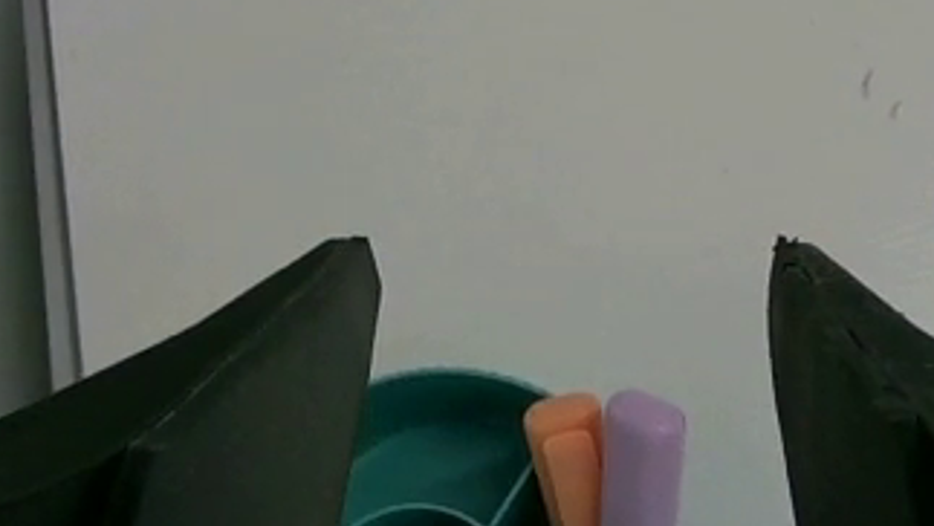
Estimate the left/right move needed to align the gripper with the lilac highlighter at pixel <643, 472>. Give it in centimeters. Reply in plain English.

Measured left/right from the fingertips, the lilac highlighter at pixel <643, 472> sits 1.6 cm to the right.

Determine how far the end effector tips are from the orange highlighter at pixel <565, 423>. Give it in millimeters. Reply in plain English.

The gap between the jaw tips and the orange highlighter at pixel <565, 423> is about 191 mm.

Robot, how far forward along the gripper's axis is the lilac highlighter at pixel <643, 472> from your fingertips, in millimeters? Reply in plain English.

The remaining forward travel before the fingers are even with the lilac highlighter at pixel <643, 472> is 45 mm.

